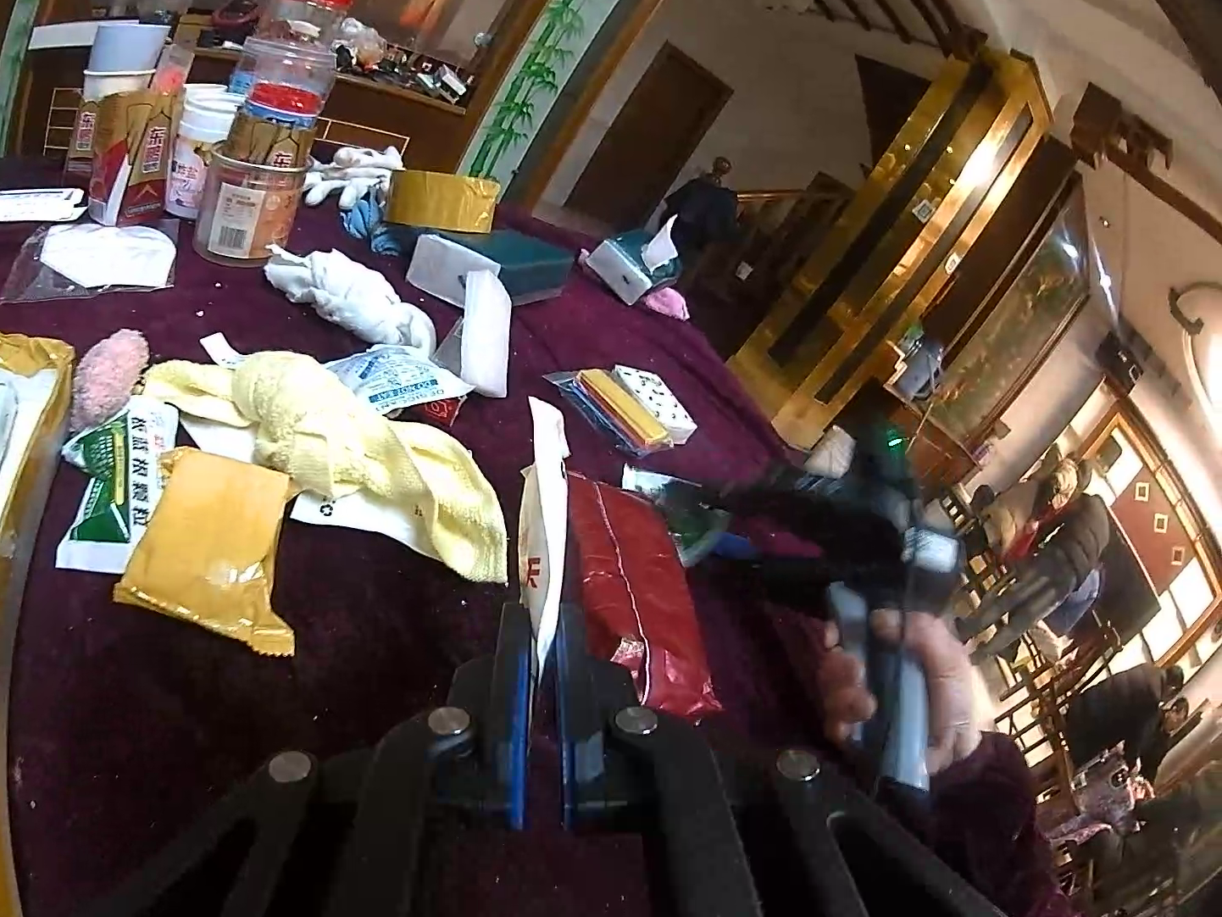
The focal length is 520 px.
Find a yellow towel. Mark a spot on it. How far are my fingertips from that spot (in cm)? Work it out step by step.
Where the fingertips would meet: at (539, 617), depth ≈ 13.1 cm
Yellow towel: at (317, 434), depth ≈ 19.6 cm
Ahead = object depth − fingertip depth = 19.6 − 13.1 = 6.5 cm
Right of the fingertips ≈ -9.0 cm
Down from the fingertips ≈ -5.4 cm
Total distance = √(ahead² + right² + down²) = √(6.5² + (-9.0)² + (-5.4)²) = 12.3 cm
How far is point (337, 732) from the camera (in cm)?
15.7
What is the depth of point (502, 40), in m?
0.924
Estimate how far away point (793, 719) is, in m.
0.267
